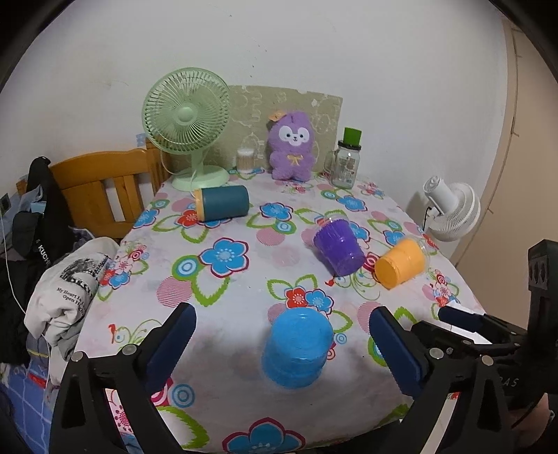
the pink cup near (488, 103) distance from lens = not in this picture
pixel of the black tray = black tray not found
the point at (97, 247) camera depth = 0.476 m
the point at (174, 286) depth = 0.288 m
